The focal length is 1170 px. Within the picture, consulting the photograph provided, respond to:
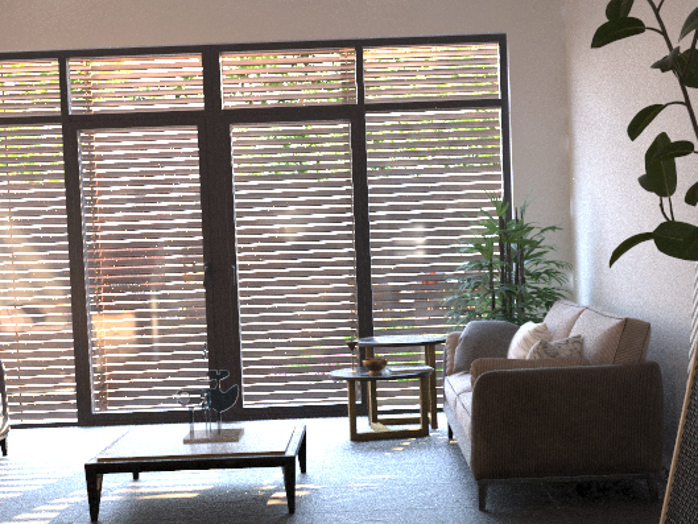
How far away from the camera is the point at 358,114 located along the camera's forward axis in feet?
29.8

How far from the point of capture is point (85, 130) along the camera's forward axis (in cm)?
915

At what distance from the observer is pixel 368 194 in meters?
9.16

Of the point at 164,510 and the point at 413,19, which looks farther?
the point at 413,19

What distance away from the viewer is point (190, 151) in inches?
361

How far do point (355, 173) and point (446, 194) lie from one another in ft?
2.40

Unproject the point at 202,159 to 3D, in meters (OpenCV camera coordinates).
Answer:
(-1.13, -0.79, 9.10)

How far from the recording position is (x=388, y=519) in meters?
5.57

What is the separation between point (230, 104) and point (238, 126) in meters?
0.17

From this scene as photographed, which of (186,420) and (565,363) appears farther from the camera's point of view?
(186,420)

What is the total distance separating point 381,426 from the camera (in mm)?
8165

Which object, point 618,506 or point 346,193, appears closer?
point 618,506

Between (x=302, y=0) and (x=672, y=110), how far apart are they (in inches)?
151

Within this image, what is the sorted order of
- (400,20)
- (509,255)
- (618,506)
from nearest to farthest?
(618,506)
(509,255)
(400,20)

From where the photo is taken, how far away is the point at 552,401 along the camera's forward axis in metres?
5.61

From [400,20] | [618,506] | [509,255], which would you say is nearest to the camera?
[618,506]

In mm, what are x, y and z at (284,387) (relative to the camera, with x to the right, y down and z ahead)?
(-508, 990, 9191)

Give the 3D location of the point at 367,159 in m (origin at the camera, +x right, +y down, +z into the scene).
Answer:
(0.15, -0.80, 9.16)

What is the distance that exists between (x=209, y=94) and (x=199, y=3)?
680 mm

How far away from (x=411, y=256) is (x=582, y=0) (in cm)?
232

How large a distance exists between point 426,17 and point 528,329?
294cm

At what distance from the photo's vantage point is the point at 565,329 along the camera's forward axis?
22.6 ft

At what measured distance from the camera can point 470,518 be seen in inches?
217
